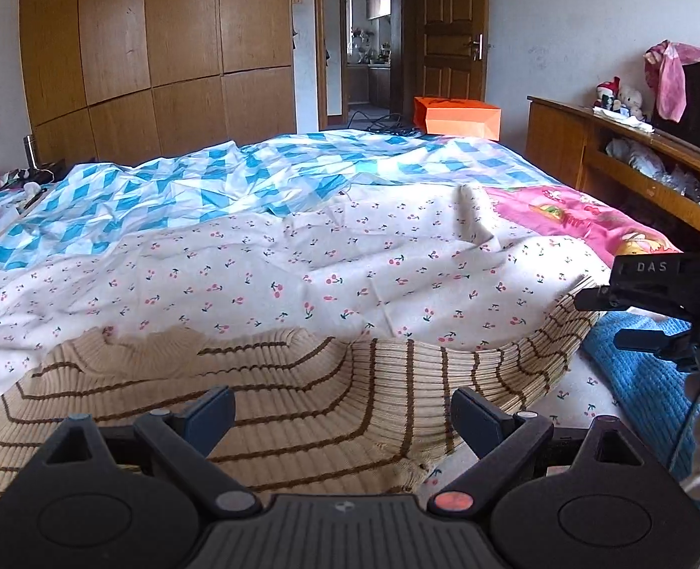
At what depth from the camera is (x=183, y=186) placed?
0.659 meters

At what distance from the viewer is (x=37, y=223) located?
668 millimetres

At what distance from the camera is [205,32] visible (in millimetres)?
1620

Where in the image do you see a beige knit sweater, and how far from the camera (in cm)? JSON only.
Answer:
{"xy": [291, 397], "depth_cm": 27.3}

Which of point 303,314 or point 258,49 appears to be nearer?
point 303,314

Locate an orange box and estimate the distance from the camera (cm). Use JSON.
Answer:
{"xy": [458, 115], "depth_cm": 101.6}

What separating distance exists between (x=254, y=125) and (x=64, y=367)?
2.077 meters

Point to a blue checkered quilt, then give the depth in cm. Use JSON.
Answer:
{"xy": [201, 187], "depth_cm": 66.9}

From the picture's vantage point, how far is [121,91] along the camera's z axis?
162.1cm

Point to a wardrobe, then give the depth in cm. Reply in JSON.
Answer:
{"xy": [156, 58], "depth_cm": 159.8}

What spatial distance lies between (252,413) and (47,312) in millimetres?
361

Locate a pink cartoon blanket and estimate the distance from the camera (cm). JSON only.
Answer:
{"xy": [575, 217], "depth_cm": 57.4}

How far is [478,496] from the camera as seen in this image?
58 mm

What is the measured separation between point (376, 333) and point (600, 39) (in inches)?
75.98

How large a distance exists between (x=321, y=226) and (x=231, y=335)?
24.1 cm

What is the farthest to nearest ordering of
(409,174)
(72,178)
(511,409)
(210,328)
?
(72,178), (409,174), (210,328), (511,409)

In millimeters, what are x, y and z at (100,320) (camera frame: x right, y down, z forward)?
(-283, 38, 351)

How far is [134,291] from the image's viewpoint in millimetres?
391

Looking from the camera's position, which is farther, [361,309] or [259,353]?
[361,309]

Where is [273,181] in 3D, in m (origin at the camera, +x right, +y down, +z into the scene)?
(-0.153, -0.209, 0.722)

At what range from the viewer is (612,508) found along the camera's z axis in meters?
0.046

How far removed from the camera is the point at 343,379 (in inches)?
11.49
